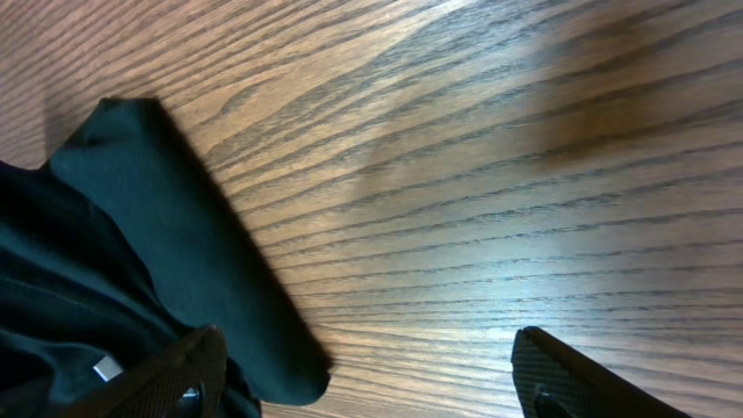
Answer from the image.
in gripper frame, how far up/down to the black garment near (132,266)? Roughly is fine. down by 32 mm
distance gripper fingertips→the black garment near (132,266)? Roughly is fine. 147 mm
